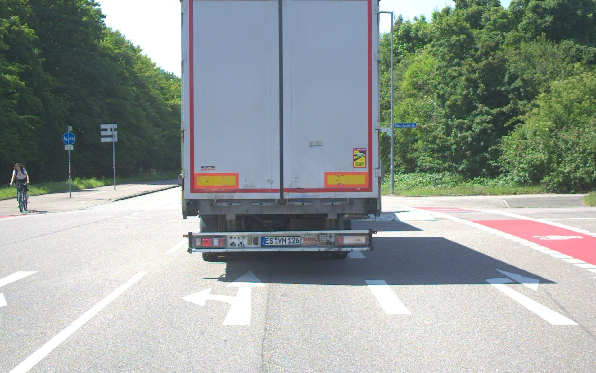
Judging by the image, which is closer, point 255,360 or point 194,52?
point 255,360

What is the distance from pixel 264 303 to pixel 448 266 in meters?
4.62

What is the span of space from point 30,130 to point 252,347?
68.9 meters

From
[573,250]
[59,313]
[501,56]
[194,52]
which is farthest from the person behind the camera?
[501,56]

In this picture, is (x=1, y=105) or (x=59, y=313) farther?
(x=1, y=105)

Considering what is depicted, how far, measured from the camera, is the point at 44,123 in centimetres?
7600

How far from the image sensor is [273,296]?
40.7ft

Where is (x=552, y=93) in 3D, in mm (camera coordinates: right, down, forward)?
(10913, -3778, 45350)

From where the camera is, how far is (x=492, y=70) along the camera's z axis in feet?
163

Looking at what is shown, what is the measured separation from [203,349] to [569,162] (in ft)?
119

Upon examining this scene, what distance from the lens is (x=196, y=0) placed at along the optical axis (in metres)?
13.0

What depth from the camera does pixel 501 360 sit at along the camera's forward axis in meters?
8.25

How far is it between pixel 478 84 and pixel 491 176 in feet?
15.4

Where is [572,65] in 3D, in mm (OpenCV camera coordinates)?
(12513, -5254, 48117)

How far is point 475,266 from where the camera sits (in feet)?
50.1

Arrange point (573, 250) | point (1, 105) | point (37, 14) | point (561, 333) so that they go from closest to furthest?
point (561, 333) → point (573, 250) → point (1, 105) → point (37, 14)

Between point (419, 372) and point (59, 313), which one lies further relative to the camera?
point (59, 313)

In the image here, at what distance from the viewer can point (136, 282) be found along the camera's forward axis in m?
13.4

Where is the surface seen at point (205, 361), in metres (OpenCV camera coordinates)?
(-0.70, 1.38, 8.27)

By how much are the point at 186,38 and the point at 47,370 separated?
19.9 ft

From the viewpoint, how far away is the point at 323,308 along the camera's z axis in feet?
36.4

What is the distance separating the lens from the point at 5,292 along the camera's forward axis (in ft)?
40.7

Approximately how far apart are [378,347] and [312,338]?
2.72ft
